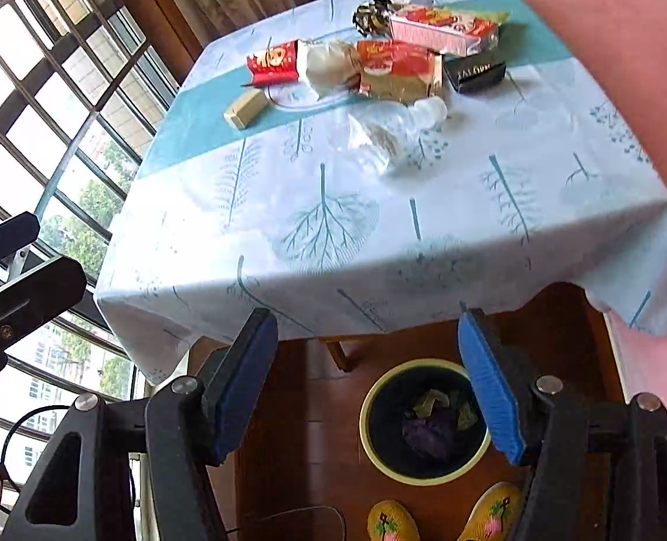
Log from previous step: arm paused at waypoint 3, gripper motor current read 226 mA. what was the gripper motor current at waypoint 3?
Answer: 226 mA
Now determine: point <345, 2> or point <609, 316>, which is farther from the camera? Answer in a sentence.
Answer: My answer is point <345, 2>.
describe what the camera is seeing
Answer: A gripper with blue pads faces a table with a plant-patterned cloth, holding snack packages and a clear plastic bottle, with an open bin on the wooden-toned floor below and a barred window to the left.
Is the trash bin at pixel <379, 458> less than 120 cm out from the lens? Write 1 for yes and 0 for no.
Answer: 1
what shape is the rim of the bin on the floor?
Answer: Round
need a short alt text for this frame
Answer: Gripper view of a cluttered table with a waste bin below.
